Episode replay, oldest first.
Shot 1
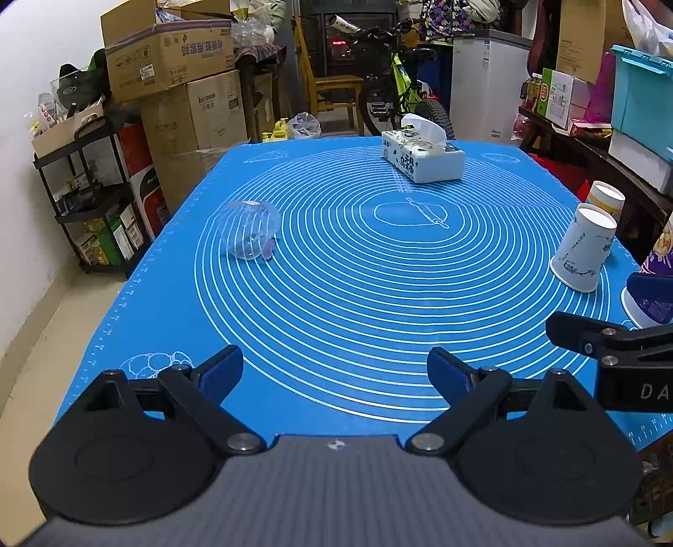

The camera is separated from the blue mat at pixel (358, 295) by 281 millimetres.
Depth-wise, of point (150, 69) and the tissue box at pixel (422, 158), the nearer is the tissue box at pixel (422, 158).
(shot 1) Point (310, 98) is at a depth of 1818 millimetres.
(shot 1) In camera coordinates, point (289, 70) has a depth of 1813 millimetres.
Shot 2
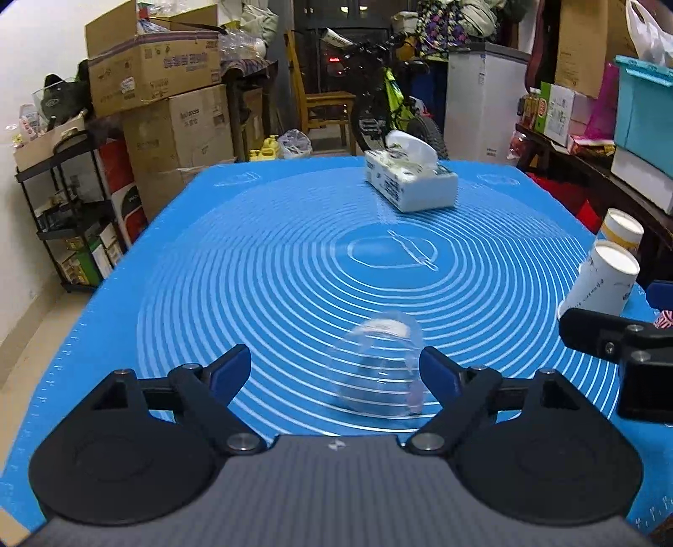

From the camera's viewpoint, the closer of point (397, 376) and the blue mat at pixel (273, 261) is point (397, 376).
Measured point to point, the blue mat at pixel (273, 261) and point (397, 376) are 176 millimetres apart.
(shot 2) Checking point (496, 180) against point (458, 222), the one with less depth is point (458, 222).
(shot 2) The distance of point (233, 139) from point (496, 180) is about 1130 millimetres.
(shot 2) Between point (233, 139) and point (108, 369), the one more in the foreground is point (108, 369).
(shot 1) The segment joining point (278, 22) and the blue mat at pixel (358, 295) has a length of 1916 millimetres.
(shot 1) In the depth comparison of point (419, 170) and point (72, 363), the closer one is point (419, 170).
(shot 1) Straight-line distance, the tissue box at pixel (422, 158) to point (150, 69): 858 millimetres.
